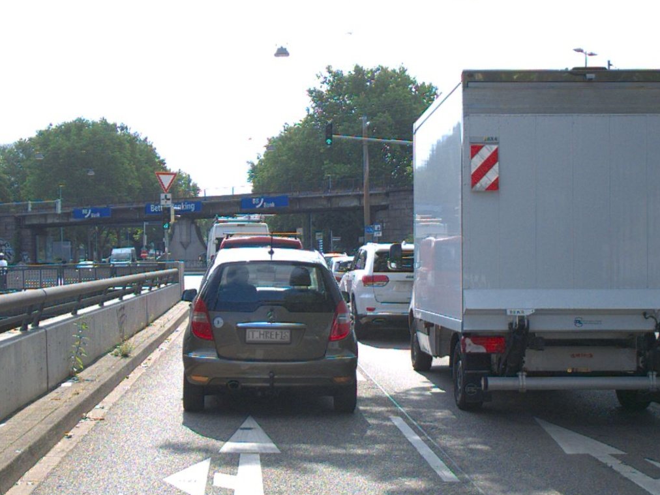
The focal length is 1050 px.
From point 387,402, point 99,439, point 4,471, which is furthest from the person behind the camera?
point 387,402

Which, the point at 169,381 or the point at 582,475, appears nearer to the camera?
the point at 582,475

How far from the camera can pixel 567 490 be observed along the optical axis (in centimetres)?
712

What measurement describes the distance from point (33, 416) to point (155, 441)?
1.17 meters

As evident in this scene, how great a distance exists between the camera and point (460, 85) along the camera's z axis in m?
9.92

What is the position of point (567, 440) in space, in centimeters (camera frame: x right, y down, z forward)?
(202, 156, 907)

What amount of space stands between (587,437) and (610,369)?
1977 millimetres

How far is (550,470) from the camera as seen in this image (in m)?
7.81

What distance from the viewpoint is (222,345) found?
10.1m

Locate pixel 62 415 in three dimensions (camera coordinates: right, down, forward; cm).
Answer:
(-229, 138, 895)

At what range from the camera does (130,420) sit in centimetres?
974

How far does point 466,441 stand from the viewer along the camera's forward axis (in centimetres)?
901

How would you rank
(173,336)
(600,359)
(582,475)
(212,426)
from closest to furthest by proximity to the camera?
1. (582,475)
2. (212,426)
3. (600,359)
4. (173,336)

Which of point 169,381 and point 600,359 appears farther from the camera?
point 169,381

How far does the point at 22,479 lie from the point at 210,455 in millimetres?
1484

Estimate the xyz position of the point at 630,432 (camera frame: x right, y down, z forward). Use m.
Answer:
(2.68, 1.57, 9.54)

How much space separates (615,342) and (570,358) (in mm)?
522

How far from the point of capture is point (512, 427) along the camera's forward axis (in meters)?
9.72

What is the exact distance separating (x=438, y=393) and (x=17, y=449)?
5750 mm

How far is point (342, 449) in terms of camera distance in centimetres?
839

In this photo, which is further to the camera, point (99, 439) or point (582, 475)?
point (99, 439)

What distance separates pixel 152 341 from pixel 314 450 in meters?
8.77

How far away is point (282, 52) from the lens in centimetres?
3825
